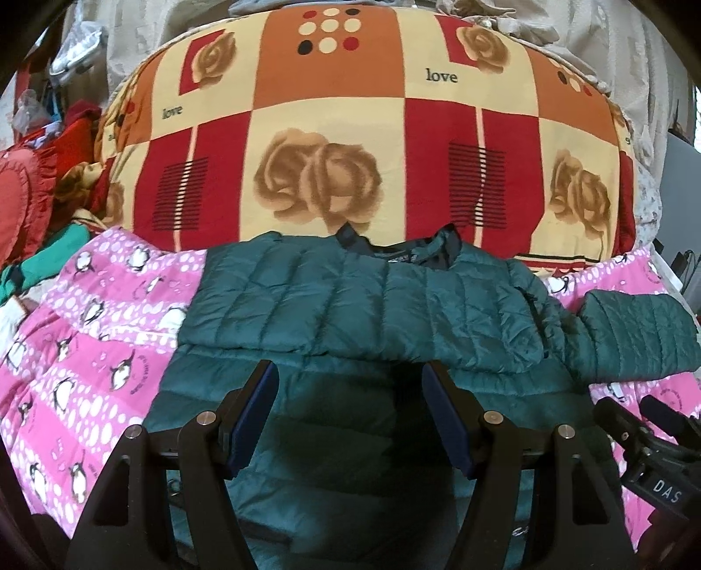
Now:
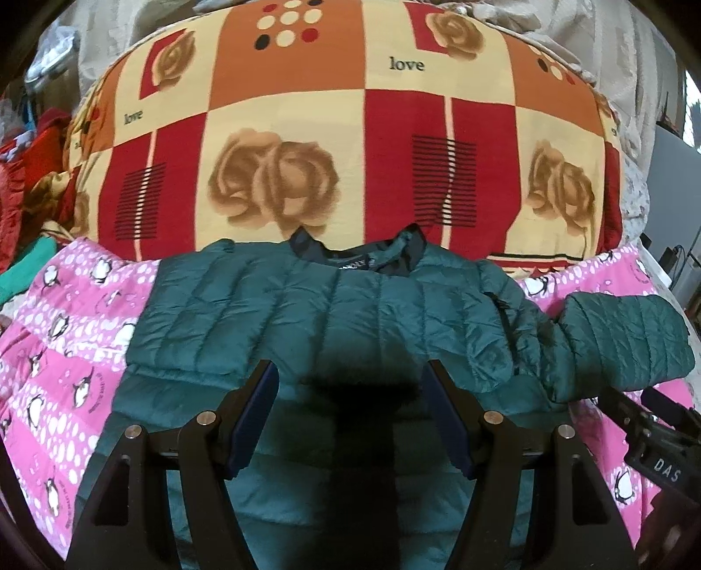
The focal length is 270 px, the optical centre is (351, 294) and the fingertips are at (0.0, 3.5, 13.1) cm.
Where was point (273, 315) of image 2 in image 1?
[334, 298]
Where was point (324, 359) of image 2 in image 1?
[386, 336]
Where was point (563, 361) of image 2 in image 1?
[585, 348]
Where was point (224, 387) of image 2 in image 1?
[287, 364]
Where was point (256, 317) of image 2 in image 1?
[318, 299]
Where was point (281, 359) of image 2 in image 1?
[347, 335]
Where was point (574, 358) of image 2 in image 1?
[594, 345]
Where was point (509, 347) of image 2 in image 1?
[539, 333]
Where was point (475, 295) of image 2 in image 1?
[507, 289]
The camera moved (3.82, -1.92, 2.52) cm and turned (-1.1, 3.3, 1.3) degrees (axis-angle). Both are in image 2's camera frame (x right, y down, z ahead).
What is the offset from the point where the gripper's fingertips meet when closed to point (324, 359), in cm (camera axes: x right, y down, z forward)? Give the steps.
Same point in image 1: (386, 336)
Lens distortion: small
With the camera's turn undone = (386, 336) rotated by (1.1, -3.3, -1.3) degrees = (371, 330)
Parallax in x = 371 - 324 = 47 px
Pixels from centre = 371 - 351 = 20 px
Depth = (focal length * move right - pixels from centre * move ahead) / parallax = (270 * 3.82 - 20 * 2.52) / 47 = (1031.4 - 50.4) / 47 = 981 / 47 = 20.9 cm
Right of the camera: about -2.1 cm
Down from the camera: about 5.2 cm
Offset = (right, down, depth) - fingertips = (-2.1, 5.2, 20.9) - (0.0, 3.5, 13.1) = (-2.1, 1.7, 7.8) cm
Between the fingers? no
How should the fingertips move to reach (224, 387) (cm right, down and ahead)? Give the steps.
Same point in image 1: (287, 364)
Lens distortion: too large to triangulate
Estimated depth: about 19.5 cm
Right of the camera: about -10.4 cm
Down from the camera: about 7.6 cm
Offset = (right, down, depth) - fingertips = (-10.4, 7.6, 19.5) - (0.0, 3.5, 13.1) = (-10.4, 4.1, 6.4) cm
Between the fingers? no
